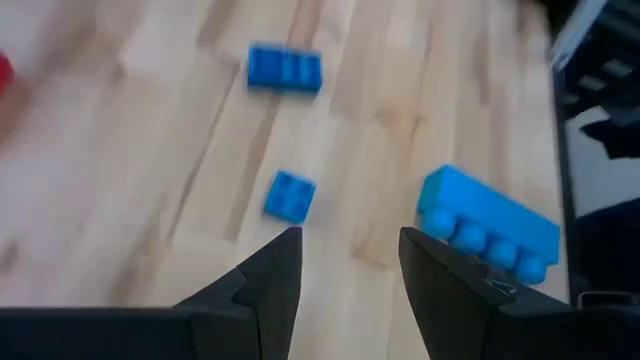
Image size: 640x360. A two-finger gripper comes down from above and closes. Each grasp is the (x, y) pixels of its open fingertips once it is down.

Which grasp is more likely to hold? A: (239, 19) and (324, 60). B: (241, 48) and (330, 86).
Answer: B

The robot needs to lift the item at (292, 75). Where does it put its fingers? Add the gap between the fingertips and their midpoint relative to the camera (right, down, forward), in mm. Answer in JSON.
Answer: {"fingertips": [[282, 112], [285, 41]], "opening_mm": 76, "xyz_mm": [-35, -96, 289]}

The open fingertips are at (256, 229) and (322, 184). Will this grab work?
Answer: Yes

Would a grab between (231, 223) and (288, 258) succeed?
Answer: No

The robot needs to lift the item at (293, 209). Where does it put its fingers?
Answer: [[255, 187], [318, 213]]

